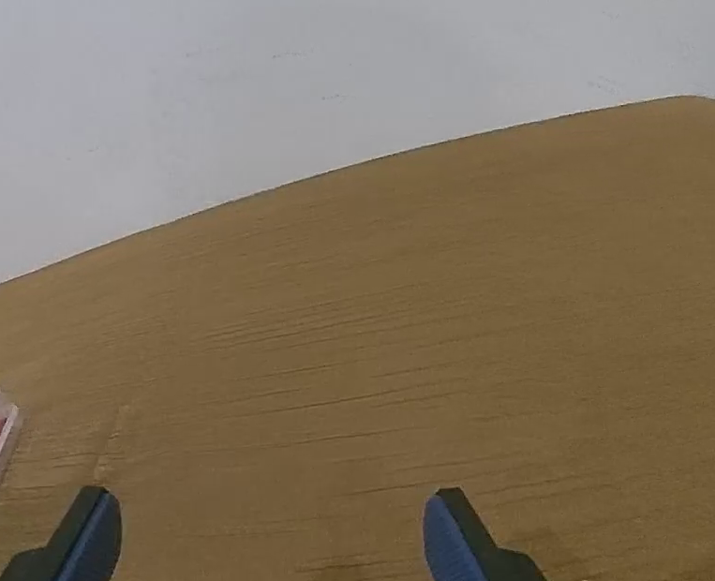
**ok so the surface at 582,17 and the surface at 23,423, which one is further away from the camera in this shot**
My answer is the surface at 582,17.

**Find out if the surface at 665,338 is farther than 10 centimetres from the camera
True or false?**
true

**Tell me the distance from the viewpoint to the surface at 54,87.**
44.2 centimetres, roughly.

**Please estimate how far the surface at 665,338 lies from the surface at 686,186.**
Roughly 15.3 centimetres.

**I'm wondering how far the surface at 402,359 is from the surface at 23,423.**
About 22.5 centimetres.

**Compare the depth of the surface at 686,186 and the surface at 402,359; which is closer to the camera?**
That would be the surface at 402,359.

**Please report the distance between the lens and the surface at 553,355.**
Estimated at 22.9 centimetres.

